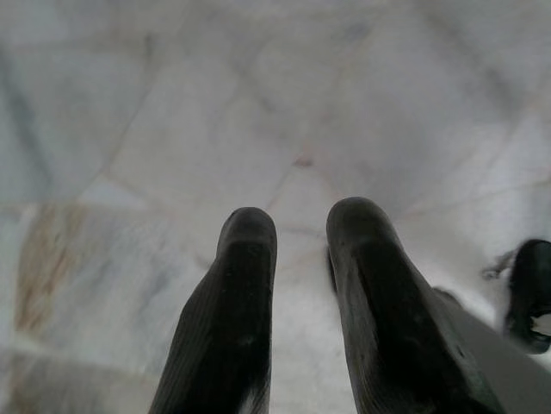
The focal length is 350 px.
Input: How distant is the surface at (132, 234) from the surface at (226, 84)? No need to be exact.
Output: 0.34 m
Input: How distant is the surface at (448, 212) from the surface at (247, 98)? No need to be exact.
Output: 0.42 m
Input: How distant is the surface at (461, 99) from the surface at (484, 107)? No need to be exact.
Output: 0.04 m
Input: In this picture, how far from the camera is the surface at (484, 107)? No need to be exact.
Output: 0.61 m
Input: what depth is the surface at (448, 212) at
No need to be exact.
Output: 0.61 m
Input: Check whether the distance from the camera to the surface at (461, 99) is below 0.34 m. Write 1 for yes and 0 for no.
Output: 0
